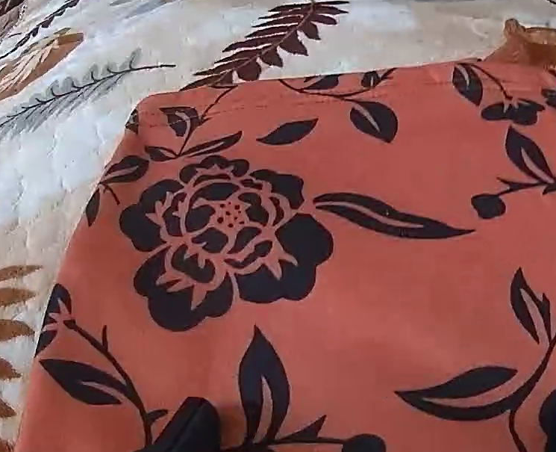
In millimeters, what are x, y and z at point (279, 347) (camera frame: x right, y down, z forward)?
(0, 32, 120)

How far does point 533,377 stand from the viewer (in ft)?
0.318

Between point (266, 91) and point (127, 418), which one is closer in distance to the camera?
point (127, 418)

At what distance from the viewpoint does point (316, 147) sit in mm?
175

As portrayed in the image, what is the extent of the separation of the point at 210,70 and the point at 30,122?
0.149 meters

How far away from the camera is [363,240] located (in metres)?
0.138

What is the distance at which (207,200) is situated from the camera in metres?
0.162

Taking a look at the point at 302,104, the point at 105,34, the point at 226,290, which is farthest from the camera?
the point at 105,34

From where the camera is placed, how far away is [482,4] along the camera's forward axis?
27.6 cm

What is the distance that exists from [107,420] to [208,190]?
3.42 inches

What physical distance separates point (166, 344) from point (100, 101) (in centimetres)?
22.3

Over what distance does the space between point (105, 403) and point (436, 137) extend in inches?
5.69

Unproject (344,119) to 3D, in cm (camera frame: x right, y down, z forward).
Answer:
(2.6, -4.4, 18.3)

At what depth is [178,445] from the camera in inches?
3.62

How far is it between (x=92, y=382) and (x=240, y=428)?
0.047 metres

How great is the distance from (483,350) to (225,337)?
0.231 feet

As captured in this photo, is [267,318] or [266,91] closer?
[267,318]

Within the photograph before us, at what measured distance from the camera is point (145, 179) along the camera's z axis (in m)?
0.180

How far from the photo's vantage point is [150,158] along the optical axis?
0.629ft

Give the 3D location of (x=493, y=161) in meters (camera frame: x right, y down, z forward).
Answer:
(0.076, -0.024, 0.149)

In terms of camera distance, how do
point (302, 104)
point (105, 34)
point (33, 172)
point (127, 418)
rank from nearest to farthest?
point (127, 418)
point (302, 104)
point (33, 172)
point (105, 34)

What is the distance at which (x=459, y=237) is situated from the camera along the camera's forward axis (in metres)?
0.131

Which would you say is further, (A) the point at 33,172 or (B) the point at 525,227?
(A) the point at 33,172
